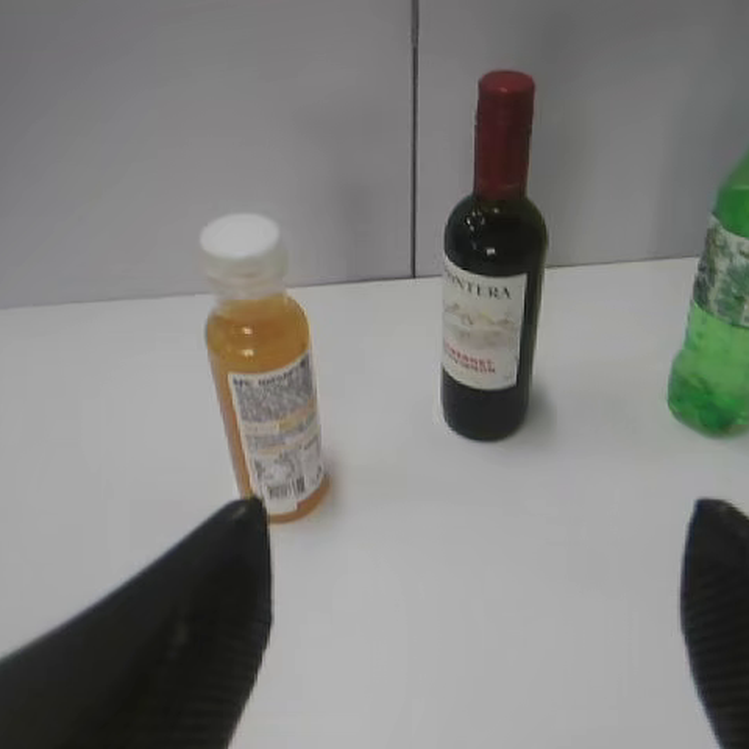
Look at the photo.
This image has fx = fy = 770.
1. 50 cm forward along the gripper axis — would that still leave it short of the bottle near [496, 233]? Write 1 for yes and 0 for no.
0
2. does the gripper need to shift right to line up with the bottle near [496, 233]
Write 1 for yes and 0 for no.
1
